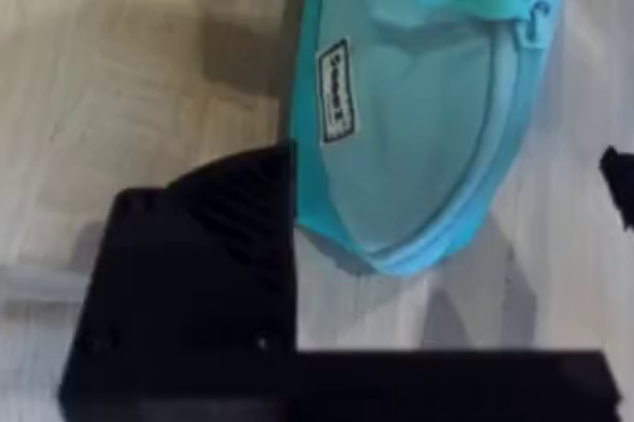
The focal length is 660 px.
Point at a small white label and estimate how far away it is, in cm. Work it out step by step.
Location: (334, 62)
Edge pixels: (333, 46), (339, 140)
Size in pixels = √((339 - 333)² + (140 - 46)²) = 94 px
Physical size ≈ 3.4 cm
Distance from the camera = focal length × physical size / size in pixels = 660 × 3.4 / 94 = 23.9 cm
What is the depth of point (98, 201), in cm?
22.7
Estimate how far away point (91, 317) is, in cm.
12.6
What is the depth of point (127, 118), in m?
0.24
